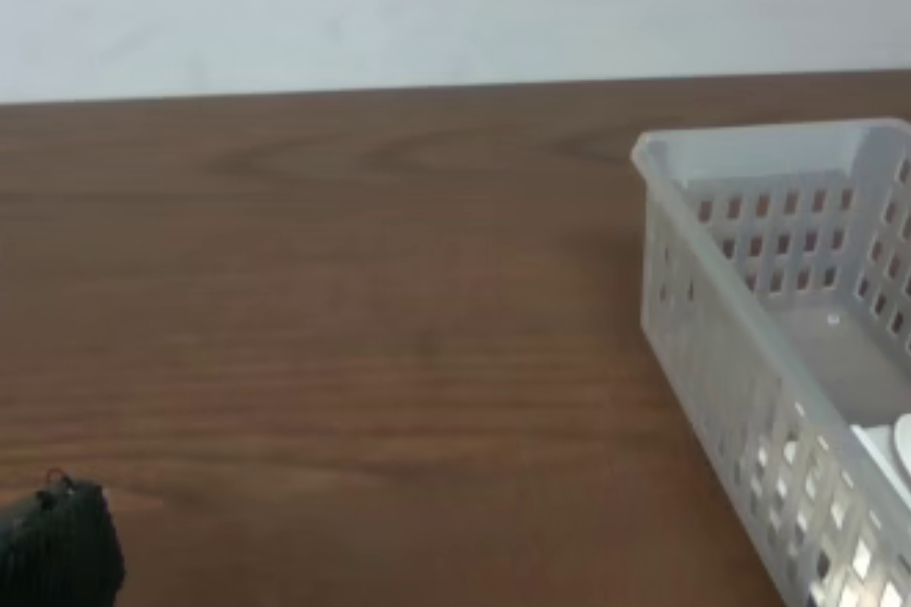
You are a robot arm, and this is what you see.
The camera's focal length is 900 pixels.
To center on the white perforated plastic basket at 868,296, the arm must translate right.
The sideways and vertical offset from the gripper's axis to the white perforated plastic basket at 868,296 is 0.156 metres to the right and 0.139 metres down.
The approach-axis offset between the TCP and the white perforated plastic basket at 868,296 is 0.275 metres.
